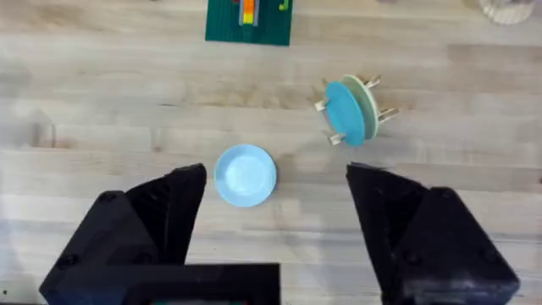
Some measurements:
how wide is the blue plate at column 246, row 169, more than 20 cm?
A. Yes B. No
B. No
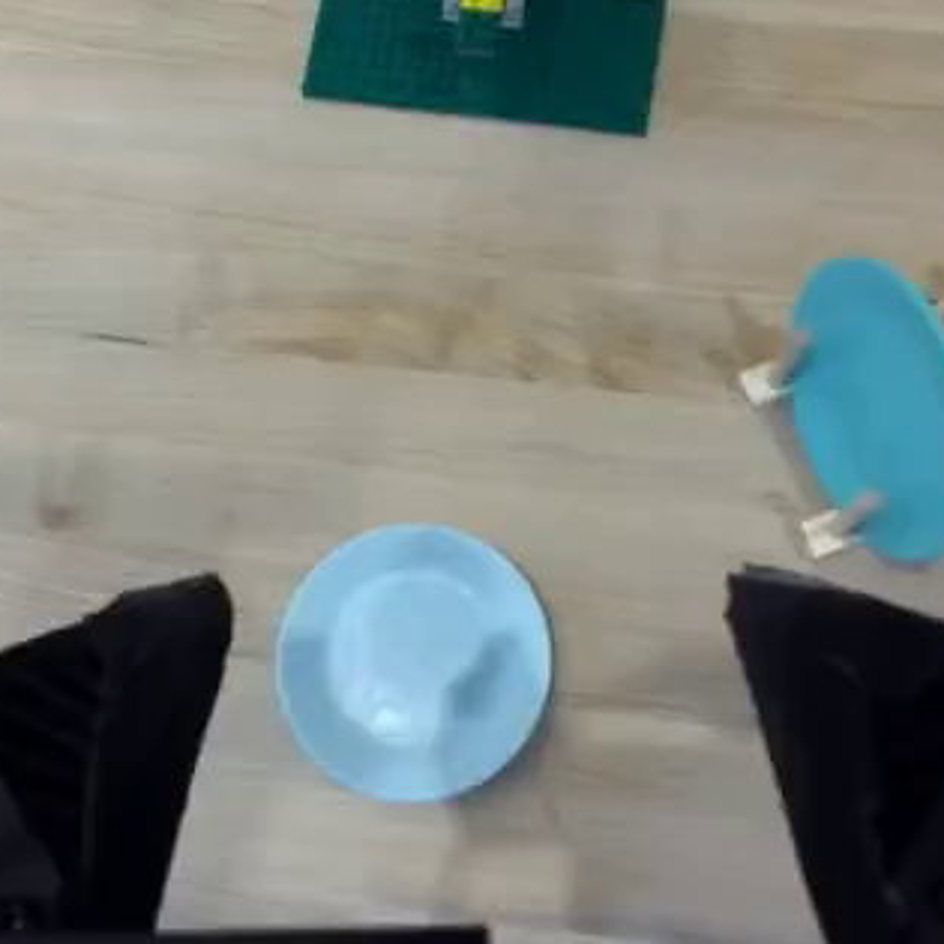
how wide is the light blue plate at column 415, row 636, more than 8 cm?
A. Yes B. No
A. Yes
